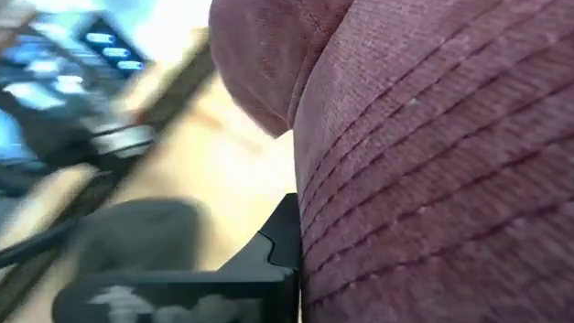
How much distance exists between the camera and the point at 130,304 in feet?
0.111

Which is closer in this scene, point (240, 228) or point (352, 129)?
point (352, 129)

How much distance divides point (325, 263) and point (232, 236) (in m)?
0.386

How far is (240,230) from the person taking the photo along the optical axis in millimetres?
429

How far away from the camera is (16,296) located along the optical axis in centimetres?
49.8

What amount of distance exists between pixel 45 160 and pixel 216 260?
0.284 meters

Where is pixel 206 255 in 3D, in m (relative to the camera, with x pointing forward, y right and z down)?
(0.429, -0.117, 0.137)

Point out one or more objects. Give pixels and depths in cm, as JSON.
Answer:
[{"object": "ribbed cloth", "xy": [320, 217], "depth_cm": 6.8}]

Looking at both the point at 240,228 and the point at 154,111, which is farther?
the point at 154,111

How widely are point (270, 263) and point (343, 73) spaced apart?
48 mm

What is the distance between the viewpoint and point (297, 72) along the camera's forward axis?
0.106m

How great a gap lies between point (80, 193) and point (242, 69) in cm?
57.1

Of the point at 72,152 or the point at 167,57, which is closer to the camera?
the point at 72,152

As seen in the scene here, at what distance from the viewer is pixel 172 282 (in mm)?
35

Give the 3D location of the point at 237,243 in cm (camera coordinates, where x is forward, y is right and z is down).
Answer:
(42.2, -7.0, 11.7)

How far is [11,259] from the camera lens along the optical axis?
438 millimetres

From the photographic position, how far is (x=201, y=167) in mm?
501

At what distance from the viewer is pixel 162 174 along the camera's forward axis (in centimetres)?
52.3
